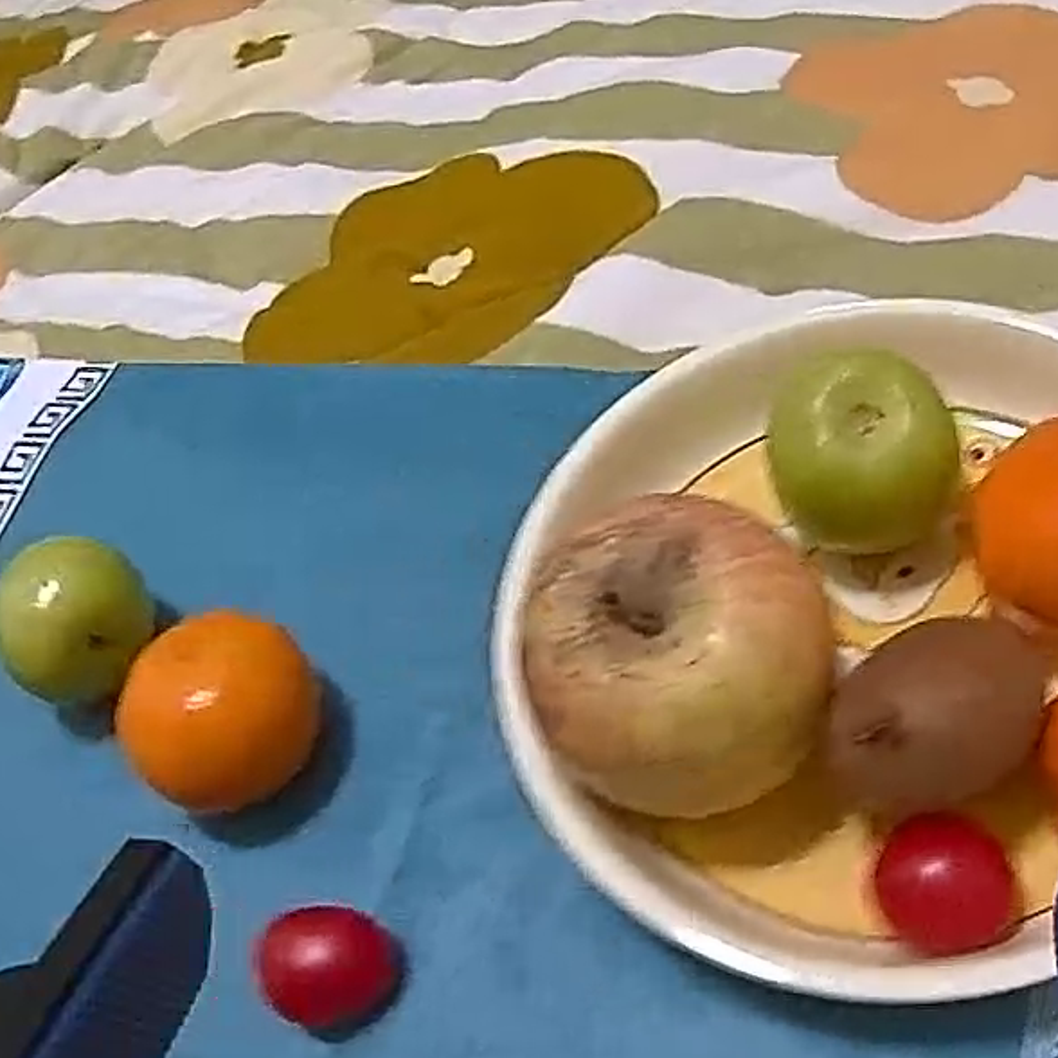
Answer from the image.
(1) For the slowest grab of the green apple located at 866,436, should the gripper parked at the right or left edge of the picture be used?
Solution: Left
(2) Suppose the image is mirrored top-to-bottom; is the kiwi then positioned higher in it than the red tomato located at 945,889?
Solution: No
